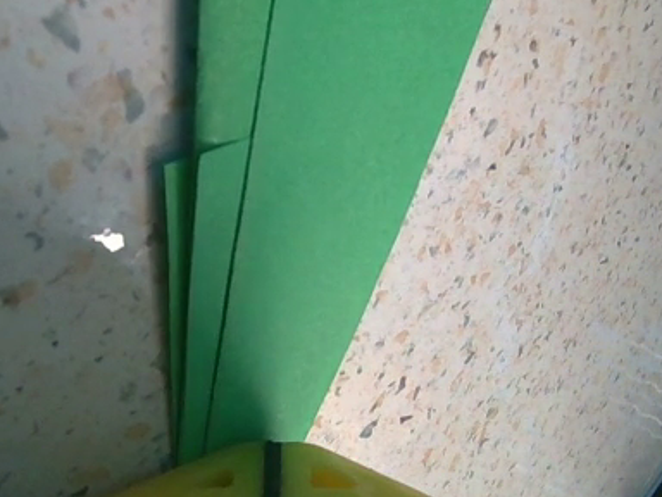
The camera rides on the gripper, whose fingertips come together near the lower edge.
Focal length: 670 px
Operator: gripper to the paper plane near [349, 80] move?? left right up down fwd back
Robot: From the current fingertip position, the paper plane near [349, 80] is reached by moving 0.8 cm to the right, 5.4 cm up and 0.7 cm forward.
